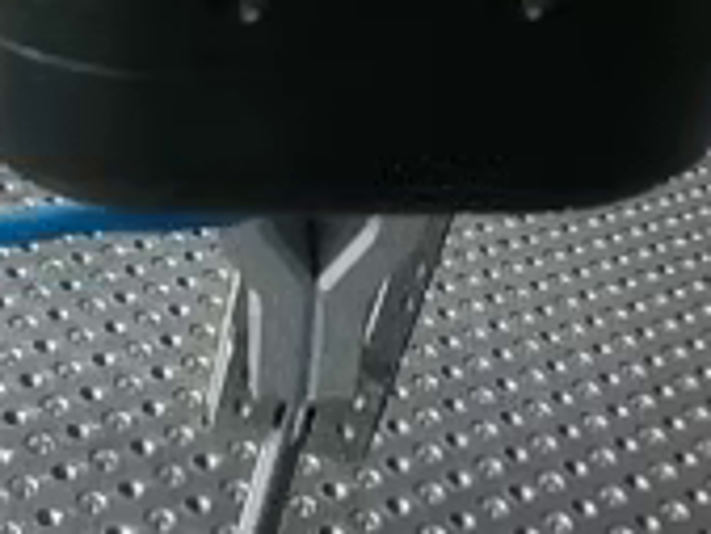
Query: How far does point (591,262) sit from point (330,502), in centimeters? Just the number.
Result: 22.5
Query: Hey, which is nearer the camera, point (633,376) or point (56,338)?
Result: point (56,338)
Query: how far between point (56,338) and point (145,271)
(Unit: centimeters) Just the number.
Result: 5.9
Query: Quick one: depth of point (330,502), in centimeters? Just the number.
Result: 38.6
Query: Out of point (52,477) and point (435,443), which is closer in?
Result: point (52,477)
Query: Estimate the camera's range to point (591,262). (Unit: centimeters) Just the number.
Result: 56.9
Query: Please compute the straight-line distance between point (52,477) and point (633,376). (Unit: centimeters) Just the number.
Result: 23.5
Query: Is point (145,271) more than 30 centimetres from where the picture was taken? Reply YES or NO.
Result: YES
